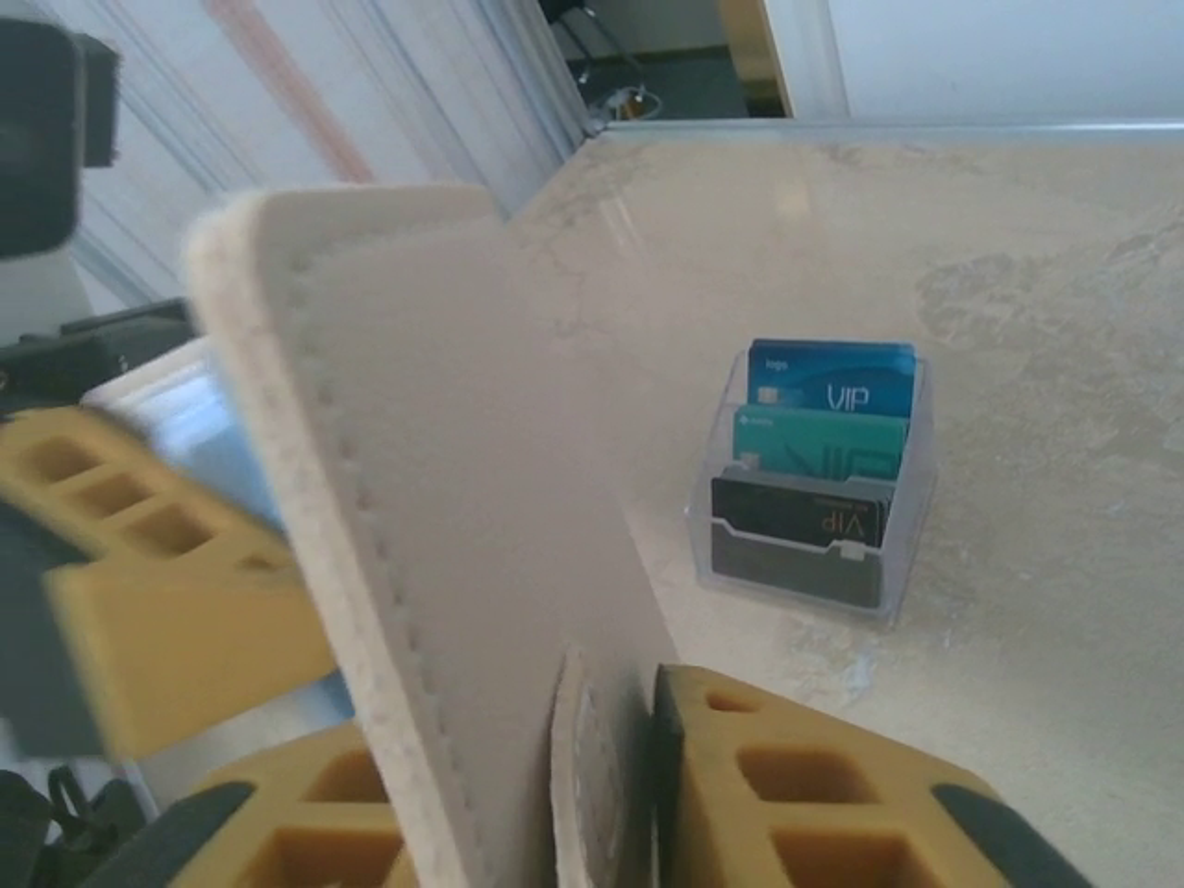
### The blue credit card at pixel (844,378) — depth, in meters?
0.372m

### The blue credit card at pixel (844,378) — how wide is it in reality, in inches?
1.4in

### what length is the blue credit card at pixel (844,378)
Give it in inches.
3.3in

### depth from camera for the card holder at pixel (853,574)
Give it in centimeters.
34.3cm

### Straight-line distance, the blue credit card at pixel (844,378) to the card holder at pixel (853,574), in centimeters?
10.0cm

